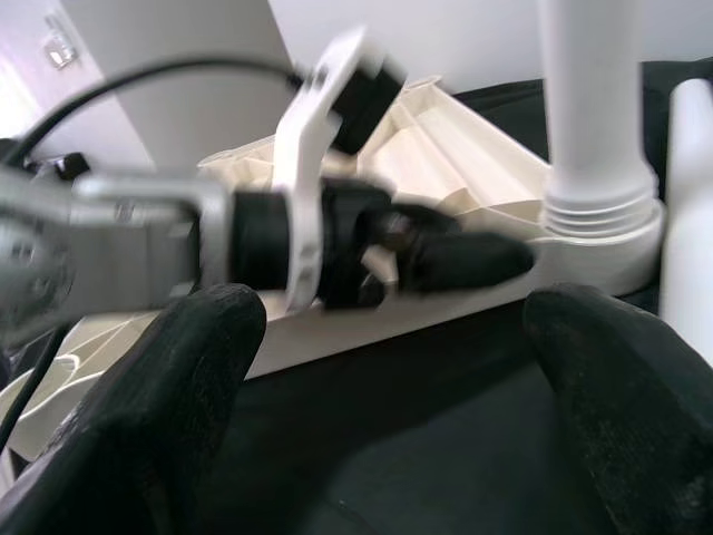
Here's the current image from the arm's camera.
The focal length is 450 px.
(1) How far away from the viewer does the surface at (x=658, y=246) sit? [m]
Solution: 0.204 metres
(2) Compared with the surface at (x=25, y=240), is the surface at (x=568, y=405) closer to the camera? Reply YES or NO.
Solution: YES
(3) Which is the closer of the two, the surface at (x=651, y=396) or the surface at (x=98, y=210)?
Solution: the surface at (x=651, y=396)
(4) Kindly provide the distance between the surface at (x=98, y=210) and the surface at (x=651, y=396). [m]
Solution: 0.158 metres
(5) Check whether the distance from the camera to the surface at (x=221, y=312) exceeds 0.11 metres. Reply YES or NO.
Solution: NO
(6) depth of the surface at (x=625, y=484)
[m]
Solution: 0.067 metres
